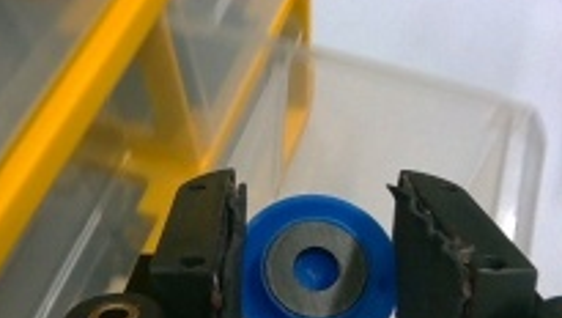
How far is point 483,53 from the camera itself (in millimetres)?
449

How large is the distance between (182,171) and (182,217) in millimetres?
163

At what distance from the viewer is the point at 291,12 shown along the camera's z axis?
320 millimetres

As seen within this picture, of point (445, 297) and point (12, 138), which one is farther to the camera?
point (12, 138)

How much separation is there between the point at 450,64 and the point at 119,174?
11.35 inches

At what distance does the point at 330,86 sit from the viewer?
7.39 inches

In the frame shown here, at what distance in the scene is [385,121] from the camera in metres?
0.191

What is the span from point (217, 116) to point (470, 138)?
0.338ft

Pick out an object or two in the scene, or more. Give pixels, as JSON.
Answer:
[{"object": "clear drawer", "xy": [503, 165]}, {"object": "small blue disc", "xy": [316, 275]}]

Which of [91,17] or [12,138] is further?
[91,17]

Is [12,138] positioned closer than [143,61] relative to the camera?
Yes

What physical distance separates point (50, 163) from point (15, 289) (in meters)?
0.046

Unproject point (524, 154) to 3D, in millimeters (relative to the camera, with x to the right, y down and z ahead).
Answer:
(66, -1, 163)

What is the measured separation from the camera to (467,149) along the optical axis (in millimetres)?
185

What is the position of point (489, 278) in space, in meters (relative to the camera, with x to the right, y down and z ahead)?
(0.025, 0.015, 0.072)

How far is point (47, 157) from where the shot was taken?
14.4 cm

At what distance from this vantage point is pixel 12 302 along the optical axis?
0.162m

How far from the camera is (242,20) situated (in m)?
0.261
